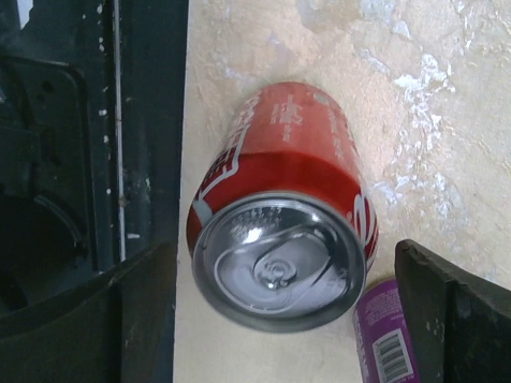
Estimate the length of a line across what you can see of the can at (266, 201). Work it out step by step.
Physical span ~ 6.0 cm
Endpoints: (204, 179), (376, 240)
Span in the image = sqrt((376 - 204)**2 + (240 - 179)**2) = 182 px
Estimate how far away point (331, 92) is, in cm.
22.0
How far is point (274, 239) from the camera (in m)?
0.124
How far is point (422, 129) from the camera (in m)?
0.228
